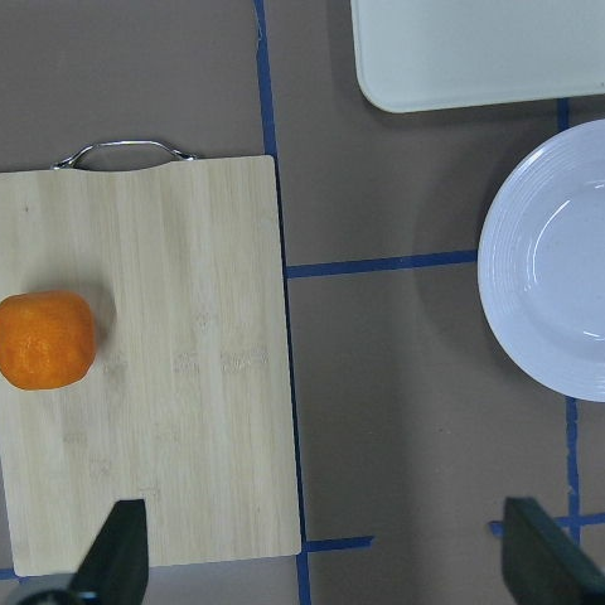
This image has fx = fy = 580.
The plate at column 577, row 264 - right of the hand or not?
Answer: Yes
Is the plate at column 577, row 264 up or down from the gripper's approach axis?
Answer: up
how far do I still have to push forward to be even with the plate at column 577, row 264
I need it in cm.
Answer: 33.6
